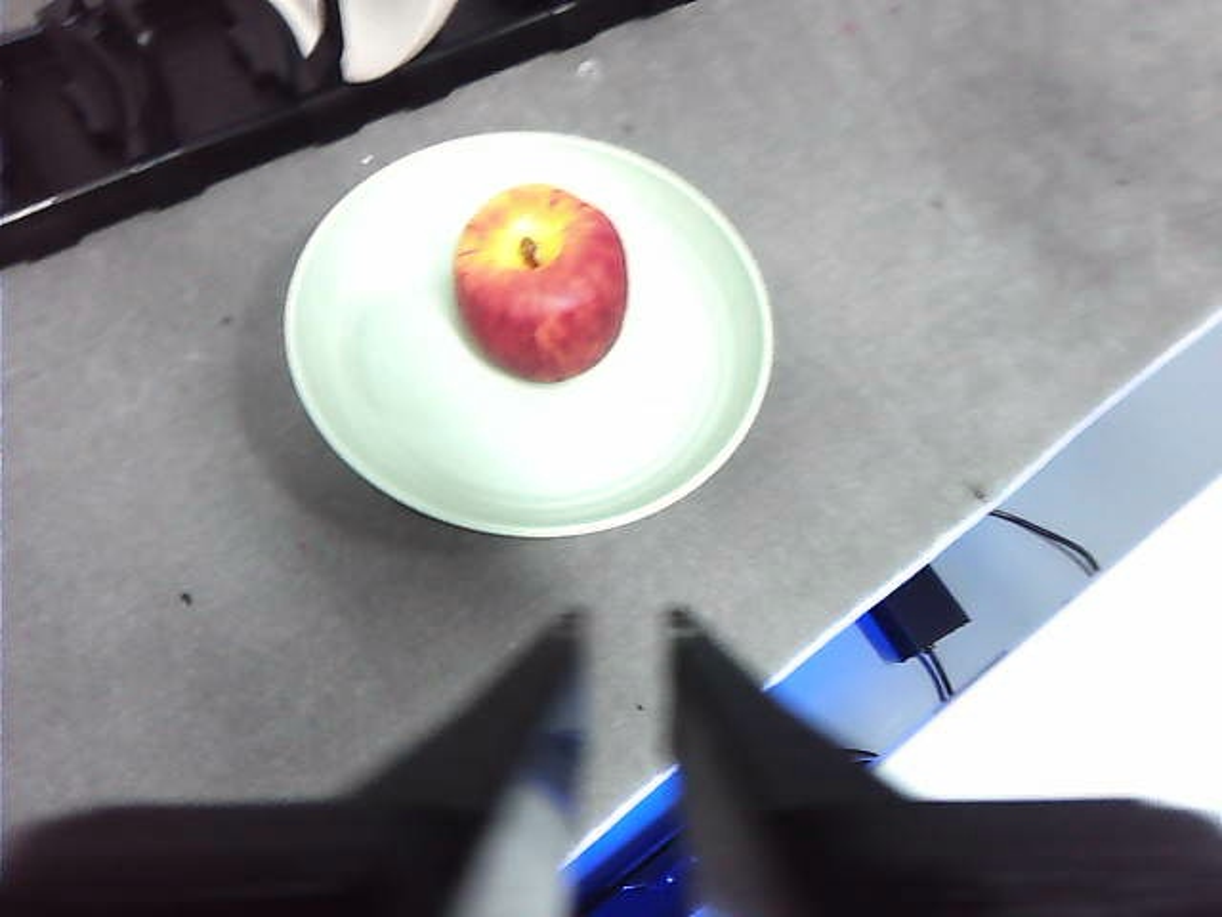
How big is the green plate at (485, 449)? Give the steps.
Physical size ≈ 19.6 cm
Edge pixels: (287, 335), (770, 335)
Apparent size = 770 - 287 = 483 px
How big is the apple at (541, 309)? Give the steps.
Physical size ≈ 7.8 cm
Edge pixels: (541, 184), (541, 381)
Apparent size = 381 - 184 = 197 px
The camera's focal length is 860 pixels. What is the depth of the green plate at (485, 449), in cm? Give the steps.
Depth = focal length · physical size / apparent size = 860 · 19.6 / 483 = 34.9 cm
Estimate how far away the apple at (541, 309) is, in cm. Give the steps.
Depth = focal length · physical size / apparent size = 860 · 7.8 / 197 = 34.1 cm
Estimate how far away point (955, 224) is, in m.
0.436
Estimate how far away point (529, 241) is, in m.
0.333
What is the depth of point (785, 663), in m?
0.333
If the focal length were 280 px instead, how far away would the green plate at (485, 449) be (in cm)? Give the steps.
Depth = focal length · physical size / apparent size = 280 · 19.6 / 483 = 11.4 cm
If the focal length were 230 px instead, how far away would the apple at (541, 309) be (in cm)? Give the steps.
Depth = focal length · physical size / apparent size = 230 · 7.8 / 197 = 9.1 cm
